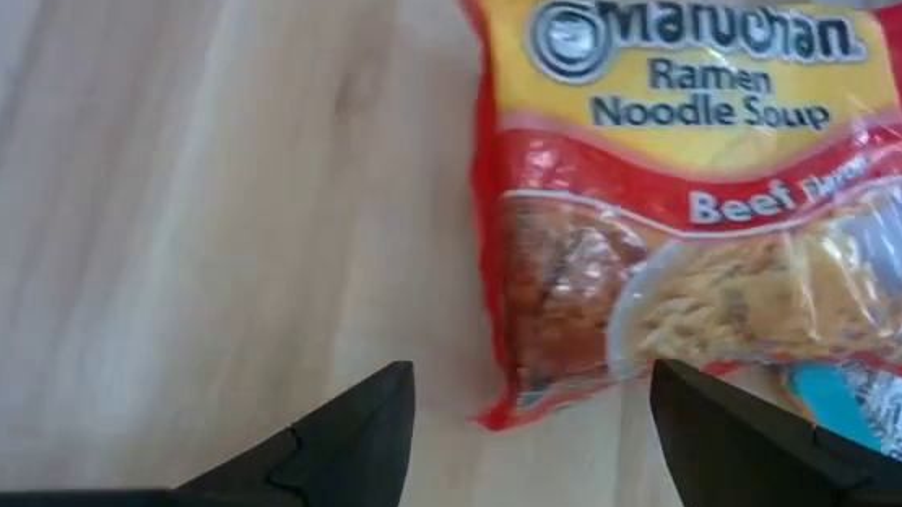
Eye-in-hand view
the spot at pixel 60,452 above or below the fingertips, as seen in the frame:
below
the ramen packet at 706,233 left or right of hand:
right
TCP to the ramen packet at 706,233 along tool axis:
0.030 meters
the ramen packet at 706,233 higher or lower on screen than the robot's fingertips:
higher
